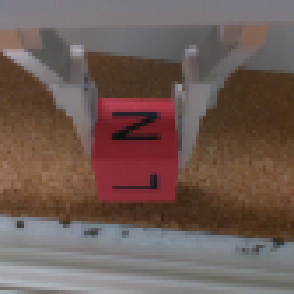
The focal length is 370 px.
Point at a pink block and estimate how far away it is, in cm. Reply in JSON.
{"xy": [138, 145], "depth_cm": 16.3}
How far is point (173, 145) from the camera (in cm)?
16.3
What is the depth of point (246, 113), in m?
0.320
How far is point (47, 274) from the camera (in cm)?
16.5
